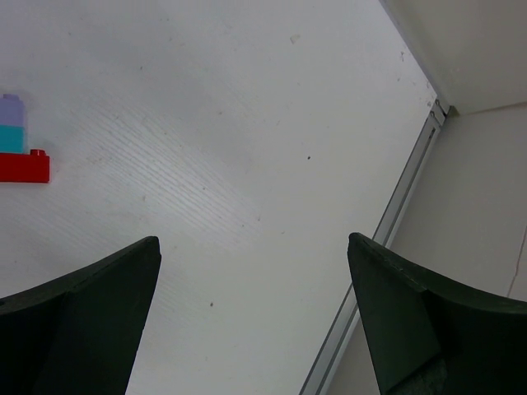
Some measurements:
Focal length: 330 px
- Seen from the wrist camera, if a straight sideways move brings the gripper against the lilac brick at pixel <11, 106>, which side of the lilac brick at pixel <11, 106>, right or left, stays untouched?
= left
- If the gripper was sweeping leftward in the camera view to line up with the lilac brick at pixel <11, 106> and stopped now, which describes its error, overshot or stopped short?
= stopped short
